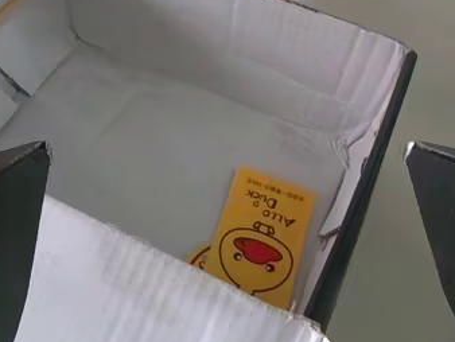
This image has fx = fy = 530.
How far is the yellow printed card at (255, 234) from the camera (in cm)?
23.1
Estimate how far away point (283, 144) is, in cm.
25.7
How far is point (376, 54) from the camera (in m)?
0.221
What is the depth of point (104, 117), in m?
0.268
